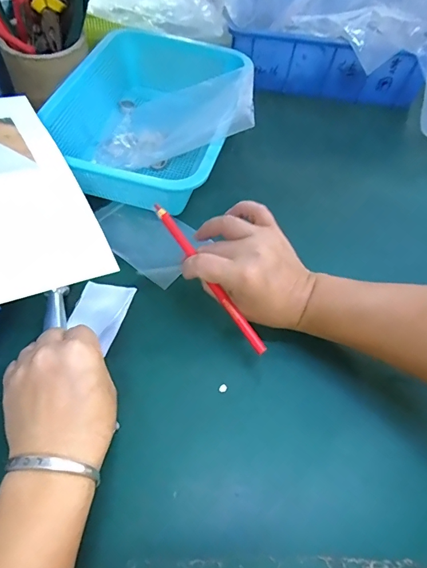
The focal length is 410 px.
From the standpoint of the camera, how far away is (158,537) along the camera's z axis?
28.5cm

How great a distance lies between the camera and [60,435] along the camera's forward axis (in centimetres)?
24.4

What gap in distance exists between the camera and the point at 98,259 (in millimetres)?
350

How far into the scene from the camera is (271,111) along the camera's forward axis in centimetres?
56.0

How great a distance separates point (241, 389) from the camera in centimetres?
35.4

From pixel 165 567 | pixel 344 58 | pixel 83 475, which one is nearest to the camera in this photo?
pixel 83 475

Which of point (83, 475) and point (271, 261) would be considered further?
point (271, 261)

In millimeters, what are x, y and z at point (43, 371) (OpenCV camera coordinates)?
(-110, 56, 261)

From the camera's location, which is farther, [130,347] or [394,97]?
[394,97]

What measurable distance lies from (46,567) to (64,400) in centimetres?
8.6

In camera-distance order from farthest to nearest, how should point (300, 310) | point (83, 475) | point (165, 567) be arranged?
point (300, 310) > point (165, 567) > point (83, 475)

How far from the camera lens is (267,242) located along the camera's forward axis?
0.34 meters

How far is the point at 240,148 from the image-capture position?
509 millimetres

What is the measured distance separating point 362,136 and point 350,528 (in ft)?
1.58

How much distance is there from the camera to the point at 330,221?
1.629 feet

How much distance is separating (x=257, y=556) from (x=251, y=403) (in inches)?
4.31

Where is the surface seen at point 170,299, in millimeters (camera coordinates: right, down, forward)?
(-42, 15, 398)

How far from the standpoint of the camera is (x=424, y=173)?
1.684 feet

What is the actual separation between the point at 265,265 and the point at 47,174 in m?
0.21

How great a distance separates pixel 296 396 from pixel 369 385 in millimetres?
68

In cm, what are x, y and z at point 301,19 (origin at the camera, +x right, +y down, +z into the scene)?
(11.7, -35.1, 53.6)

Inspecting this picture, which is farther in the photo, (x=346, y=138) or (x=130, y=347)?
(x=346, y=138)

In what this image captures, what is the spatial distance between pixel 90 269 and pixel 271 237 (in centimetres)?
15.6
